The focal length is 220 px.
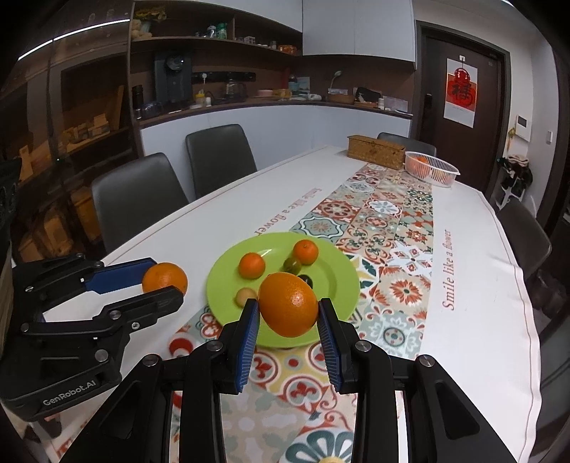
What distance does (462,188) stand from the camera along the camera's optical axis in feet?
2.429

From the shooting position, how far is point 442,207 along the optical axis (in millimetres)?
555

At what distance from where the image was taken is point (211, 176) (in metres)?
1.010

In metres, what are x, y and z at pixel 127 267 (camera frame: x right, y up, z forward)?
(-0.113, -0.016, 0.124)

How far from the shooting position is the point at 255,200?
55.4 cm

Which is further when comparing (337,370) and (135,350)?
(135,350)

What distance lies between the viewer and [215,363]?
68mm

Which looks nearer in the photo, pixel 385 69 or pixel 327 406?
pixel 327 406

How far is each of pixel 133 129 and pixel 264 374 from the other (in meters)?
1.101

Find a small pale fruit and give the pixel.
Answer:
[246,296]

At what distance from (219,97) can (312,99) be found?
2.951ft

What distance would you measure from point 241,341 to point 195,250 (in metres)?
0.350

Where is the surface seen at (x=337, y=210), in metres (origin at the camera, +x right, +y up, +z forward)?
(0.118, 0.084, 0.513)

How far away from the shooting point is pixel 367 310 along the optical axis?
0.285 metres

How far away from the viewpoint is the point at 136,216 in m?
0.704

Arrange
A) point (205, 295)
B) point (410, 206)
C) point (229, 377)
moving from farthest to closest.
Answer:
point (410, 206), point (205, 295), point (229, 377)

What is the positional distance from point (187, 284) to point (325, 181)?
60.2 centimetres

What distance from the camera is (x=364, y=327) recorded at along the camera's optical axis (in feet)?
0.863
